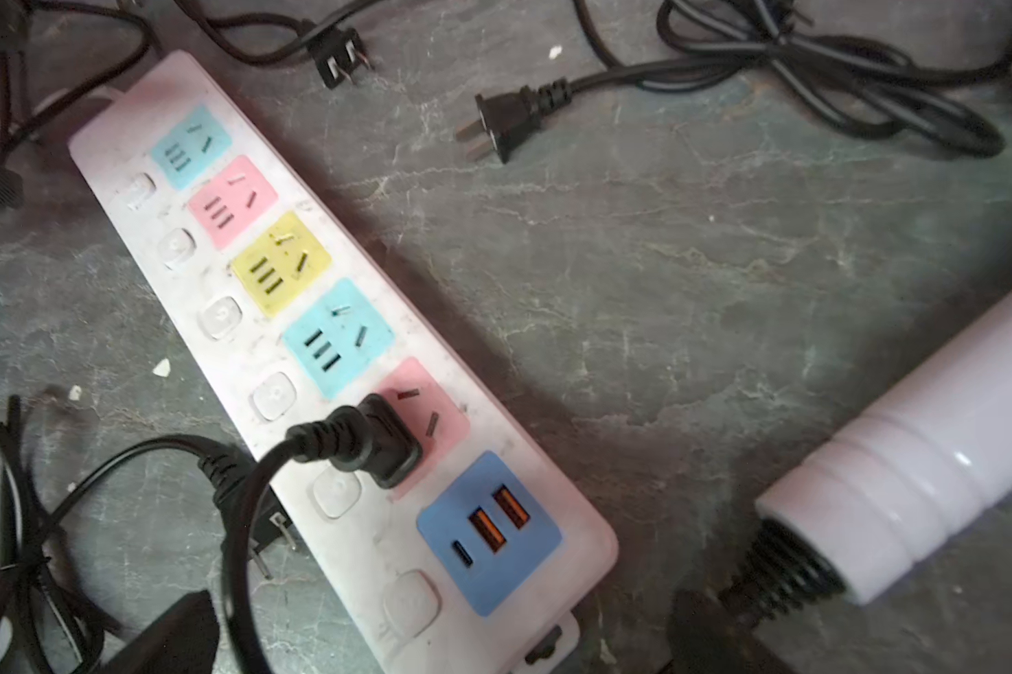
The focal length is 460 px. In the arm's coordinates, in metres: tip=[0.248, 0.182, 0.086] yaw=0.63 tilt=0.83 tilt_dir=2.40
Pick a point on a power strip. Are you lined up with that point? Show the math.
Power strip: pixel (459, 561)
Going straight down, the gripper lands at: (478, 595)
Gap right in the picture ≈ -0.006 m
Gap up in the picture ≈ 0.009 m
Picture right, in the arm's axes = (cos(yaw), sin(yaw)) = (cos(0.63), sin(0.63)) = (0.808, 0.589)
Picture up, in the arm's axes = (-sin(yaw), cos(yaw)) = (-0.589, 0.808)
Move = gap right * picture right + gap up * picture up = -0.006 * (0.808, 0.589) + 0.009 * (-0.589, 0.808) = (-0.010, 0.004) m
New position = tip + move = (0.248, 0.182) + (-0.010, 0.004) = (0.238, 0.186) m
Length of the move = sqrt((-0.010)^2 + 0.004^2) = 0.011 m
Lined up (within 0.02 m)? 0.011 < 0.02, so yes
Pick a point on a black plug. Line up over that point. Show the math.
Black plug: pixel (363, 438)
Going straight down, the gripper lands at: (478, 595)
Gap right in the picture ≈ -0.030 m
Gap up in the picture ≈ 0.042 m
Picture right, in the arm's axes = (cos(yaw), sin(yaw)) = (cos(0.63), sin(0.63)) = (0.808, 0.589)
Picture up, in the arm's axes = (-sin(yaw), cos(yaw)) = (-0.589, 0.808)
Move = gap right * picture right + gap up * picture up = -0.030 * (0.808, 0.589) + 0.042 * (-0.589, 0.808) = (-0.049, 0.016) m
New position = tip + move = (0.248, 0.182) + (-0.049, 0.016) = (0.199, 0.198) m
Length of the move = sqrt((-0.049)^2 + 0.016^2) = 0.052 m
Lined up already (within 0.02 m)? 0.052 >= 0.02, so no
